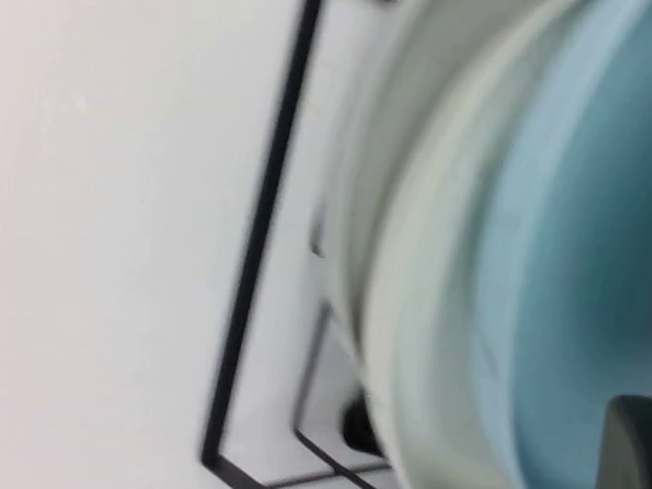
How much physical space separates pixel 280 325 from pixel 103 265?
0.346ft

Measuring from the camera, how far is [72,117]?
307mm

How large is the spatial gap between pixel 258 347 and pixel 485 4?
220mm

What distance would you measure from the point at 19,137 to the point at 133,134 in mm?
42

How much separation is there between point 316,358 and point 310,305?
0.030 metres

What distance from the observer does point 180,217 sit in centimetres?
34.9

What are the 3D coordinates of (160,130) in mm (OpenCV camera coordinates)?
(-63, -43, 331)

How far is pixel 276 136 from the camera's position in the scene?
0.372 m

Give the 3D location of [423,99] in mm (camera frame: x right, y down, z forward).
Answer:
(26, -39, 230)

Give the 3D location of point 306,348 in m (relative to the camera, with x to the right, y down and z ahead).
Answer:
(-0.010, 0.052, 0.431)

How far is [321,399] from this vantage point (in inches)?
17.46

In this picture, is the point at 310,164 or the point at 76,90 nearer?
the point at 76,90

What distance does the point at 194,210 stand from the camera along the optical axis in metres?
0.353

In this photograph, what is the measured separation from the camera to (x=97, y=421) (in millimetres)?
349

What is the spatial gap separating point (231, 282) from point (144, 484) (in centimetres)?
9.2

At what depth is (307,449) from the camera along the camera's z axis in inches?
17.45

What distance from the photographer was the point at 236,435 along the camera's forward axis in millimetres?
409

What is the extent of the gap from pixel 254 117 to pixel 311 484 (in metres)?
0.200

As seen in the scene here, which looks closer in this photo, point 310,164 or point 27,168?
point 27,168

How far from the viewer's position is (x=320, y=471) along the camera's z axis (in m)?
0.452
